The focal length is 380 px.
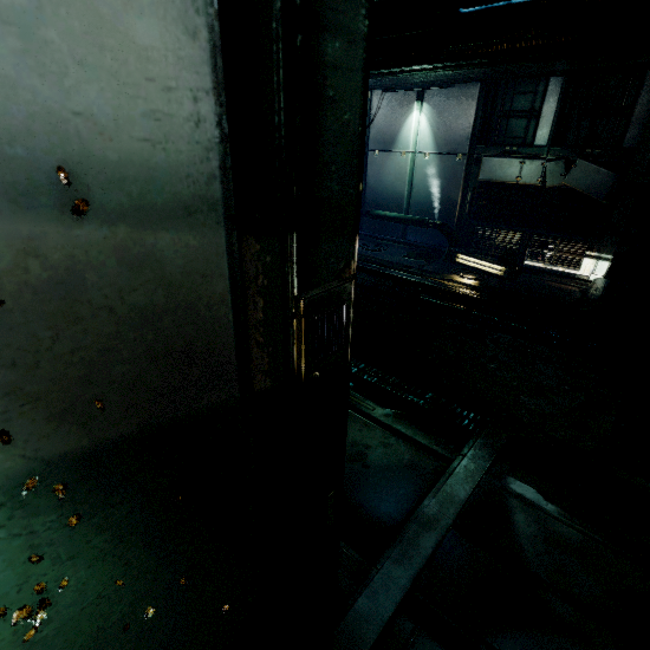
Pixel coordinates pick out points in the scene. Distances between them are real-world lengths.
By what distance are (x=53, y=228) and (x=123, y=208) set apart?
0.12 m

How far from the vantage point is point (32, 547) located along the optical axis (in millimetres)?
739

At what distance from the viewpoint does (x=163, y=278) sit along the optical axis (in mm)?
771

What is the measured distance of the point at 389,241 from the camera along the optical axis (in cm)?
1258

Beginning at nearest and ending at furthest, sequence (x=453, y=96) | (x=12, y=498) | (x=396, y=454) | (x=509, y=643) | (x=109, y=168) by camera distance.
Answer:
(x=109, y=168) → (x=12, y=498) → (x=509, y=643) → (x=396, y=454) → (x=453, y=96)

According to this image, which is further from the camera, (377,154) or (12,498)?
(377,154)

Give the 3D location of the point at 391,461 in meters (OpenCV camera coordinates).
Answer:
(0.72, 1.46, 4.08)

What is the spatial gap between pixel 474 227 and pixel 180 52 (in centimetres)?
1165

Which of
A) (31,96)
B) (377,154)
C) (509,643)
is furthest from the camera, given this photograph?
(377,154)

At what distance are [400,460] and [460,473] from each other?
2.00ft

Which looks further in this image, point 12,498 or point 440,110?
point 440,110

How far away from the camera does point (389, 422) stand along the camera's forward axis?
4.56m

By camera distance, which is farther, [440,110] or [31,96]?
[440,110]

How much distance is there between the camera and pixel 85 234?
0.64 m

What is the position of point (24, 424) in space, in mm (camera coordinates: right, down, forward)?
(-532, 176, 659)

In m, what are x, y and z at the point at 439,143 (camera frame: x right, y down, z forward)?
(3.30, -5.25, 10.98)

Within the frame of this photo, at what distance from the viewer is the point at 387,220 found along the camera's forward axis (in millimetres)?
12323

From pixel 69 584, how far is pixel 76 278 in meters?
0.69

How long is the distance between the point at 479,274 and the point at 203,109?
979 centimetres

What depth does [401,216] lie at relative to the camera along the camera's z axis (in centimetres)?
1196

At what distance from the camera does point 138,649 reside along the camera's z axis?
3.48 feet

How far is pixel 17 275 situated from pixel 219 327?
41cm

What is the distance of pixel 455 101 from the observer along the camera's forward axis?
33.9 ft
